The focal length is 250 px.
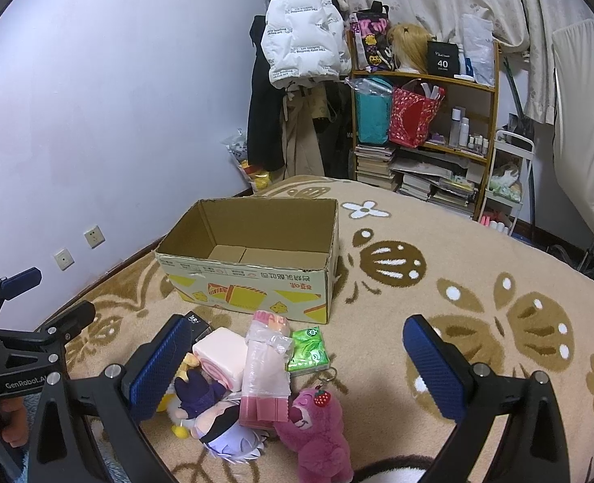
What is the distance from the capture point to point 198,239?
0.429 m

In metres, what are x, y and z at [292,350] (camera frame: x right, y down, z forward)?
(-0.005, 0.123, 0.266)

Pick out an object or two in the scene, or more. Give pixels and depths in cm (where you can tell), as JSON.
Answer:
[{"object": "pink roll-cake cushion", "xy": [223, 357], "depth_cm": 25.2}, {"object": "cluttered shelf", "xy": [425, 137], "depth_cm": 94.8}, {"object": "pink bear plush", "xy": [319, 434], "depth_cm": 18.1}, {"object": "green tissue pack", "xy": [309, 350], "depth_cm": 27.5}, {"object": "purple-haired doll", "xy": [221, 426], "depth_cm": 18.7}, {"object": "clear-wrapped pink pack", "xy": [266, 369]}]

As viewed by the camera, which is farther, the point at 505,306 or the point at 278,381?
the point at 505,306

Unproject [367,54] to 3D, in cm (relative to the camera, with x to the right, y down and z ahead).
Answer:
(32.3, -85.9, 88.1)

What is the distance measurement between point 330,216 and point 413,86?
3.005 feet

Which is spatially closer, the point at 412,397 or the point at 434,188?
the point at 412,397

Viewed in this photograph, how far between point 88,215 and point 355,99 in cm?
139.3

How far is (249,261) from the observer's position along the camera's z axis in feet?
1.447

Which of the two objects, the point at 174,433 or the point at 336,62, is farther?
the point at 336,62

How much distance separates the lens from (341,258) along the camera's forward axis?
431 millimetres

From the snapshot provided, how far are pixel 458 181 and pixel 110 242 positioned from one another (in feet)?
5.707

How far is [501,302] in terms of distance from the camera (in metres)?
0.300

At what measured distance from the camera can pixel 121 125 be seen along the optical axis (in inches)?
33.64

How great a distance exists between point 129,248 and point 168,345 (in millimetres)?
1317

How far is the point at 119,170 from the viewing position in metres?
0.933

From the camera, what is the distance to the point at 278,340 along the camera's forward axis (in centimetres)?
24.7

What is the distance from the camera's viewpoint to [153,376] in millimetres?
66
